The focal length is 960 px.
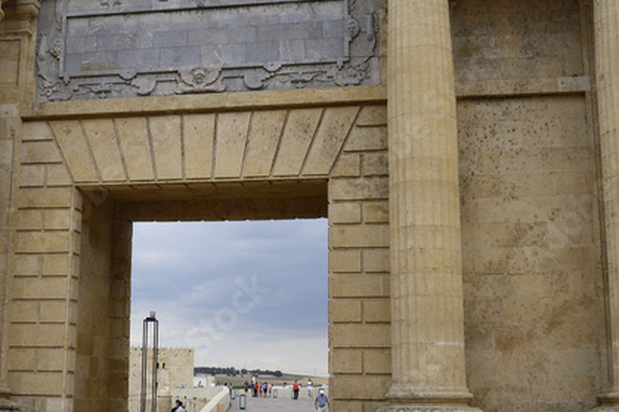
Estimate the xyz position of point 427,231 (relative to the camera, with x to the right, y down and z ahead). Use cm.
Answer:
(141, 29, 1165)

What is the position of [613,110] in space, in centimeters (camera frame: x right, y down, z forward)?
(370, -118, 1188)

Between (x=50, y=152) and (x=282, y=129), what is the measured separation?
3.48m

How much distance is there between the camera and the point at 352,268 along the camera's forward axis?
42.6 ft

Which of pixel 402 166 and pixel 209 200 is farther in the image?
pixel 209 200

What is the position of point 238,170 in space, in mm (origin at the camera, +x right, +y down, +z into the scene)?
(-1007, -507, 13478)

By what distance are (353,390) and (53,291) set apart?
446 cm

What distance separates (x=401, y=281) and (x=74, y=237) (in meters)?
4.96

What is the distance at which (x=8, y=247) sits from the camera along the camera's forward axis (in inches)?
539

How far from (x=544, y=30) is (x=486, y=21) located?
788 mm

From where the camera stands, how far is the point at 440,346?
1142 cm

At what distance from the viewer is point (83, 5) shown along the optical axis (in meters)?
14.2

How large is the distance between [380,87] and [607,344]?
4423 millimetres

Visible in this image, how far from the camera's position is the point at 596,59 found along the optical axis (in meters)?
12.6

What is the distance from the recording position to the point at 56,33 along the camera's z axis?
14.2 m

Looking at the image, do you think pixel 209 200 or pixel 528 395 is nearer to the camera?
pixel 528 395

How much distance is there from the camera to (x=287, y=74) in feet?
44.4

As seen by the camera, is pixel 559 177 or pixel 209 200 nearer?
pixel 559 177

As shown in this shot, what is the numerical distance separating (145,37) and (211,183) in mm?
2428

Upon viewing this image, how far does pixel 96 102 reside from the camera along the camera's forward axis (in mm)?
13830

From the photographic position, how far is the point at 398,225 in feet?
38.8
